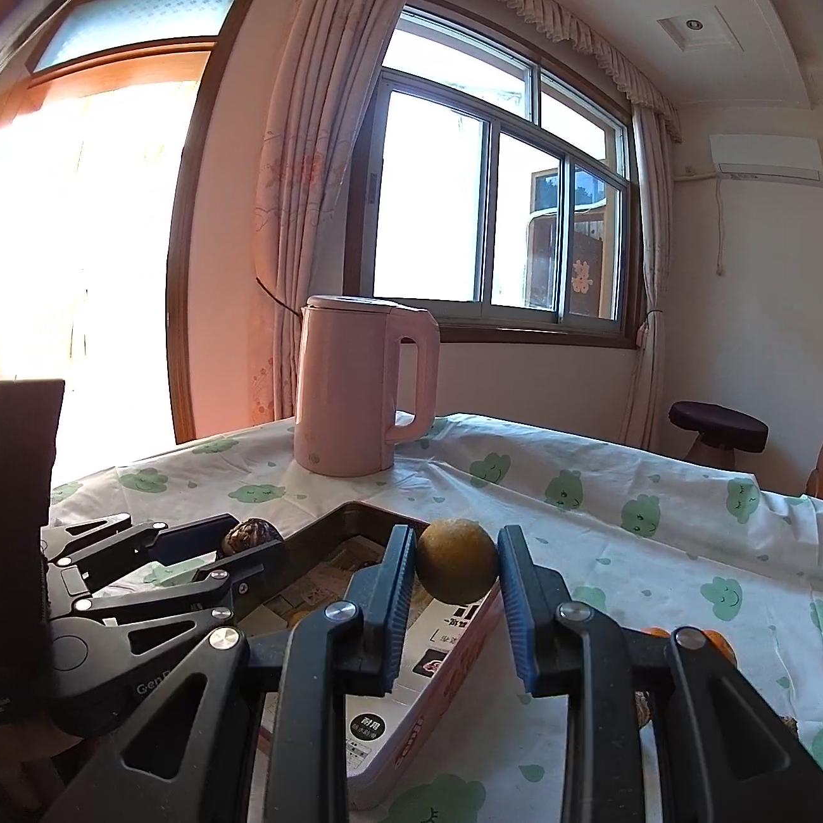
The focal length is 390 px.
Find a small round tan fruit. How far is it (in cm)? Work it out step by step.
Pixel: (456, 555)
Opposite edges: (456, 518), (456, 604)
Span in the image = 604 - 518 = 86 px
Actual span ≈ 2.6 cm
Distance = focal length × actual span / span in the image = 390 × 2.6 / 86 = 11.8 cm
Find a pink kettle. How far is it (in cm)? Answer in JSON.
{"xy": [347, 432], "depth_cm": 45.9}
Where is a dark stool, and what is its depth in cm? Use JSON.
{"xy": [724, 430], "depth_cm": 159.7}
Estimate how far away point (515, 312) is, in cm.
163.7
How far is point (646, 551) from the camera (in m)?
0.34
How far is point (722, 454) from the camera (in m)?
1.69
